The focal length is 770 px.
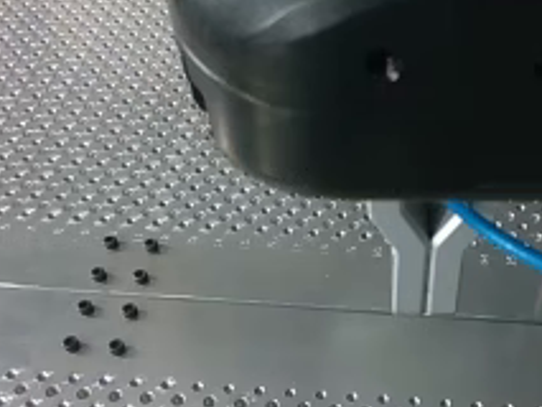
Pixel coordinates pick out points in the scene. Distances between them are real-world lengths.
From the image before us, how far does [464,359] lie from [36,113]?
42.8 cm

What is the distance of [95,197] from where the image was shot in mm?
630

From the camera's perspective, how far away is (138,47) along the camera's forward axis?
76.9 centimetres

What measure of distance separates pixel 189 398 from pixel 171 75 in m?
0.343

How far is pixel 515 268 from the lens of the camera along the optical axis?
54.9 cm

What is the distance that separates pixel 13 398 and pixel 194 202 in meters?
0.196

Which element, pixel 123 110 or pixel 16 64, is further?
pixel 16 64

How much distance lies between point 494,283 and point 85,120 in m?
0.376

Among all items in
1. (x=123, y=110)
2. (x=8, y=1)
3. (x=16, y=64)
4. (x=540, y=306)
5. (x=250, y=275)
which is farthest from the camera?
(x=8, y=1)

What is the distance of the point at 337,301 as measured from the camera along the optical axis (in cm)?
54.1

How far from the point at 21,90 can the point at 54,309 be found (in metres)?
0.257

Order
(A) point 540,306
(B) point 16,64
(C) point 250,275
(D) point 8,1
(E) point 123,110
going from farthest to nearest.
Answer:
1. (D) point 8,1
2. (B) point 16,64
3. (E) point 123,110
4. (C) point 250,275
5. (A) point 540,306

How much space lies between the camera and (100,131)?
686 mm

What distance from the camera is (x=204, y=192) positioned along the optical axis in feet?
2.056

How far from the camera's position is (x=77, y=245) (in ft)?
1.950

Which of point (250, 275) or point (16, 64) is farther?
point (16, 64)

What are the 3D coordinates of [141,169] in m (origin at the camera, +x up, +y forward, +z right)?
(0.027, 0.650, -0.104)

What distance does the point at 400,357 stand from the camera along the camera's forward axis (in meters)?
0.504

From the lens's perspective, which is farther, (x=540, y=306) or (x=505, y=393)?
(x=540, y=306)

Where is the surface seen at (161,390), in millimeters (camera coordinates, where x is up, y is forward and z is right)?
(-120, 501, -70)

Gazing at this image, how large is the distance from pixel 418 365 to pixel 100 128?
0.349m

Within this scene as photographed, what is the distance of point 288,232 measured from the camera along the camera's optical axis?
59.1cm

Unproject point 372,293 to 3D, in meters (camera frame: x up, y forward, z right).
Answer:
(-0.064, 0.543, 0.072)
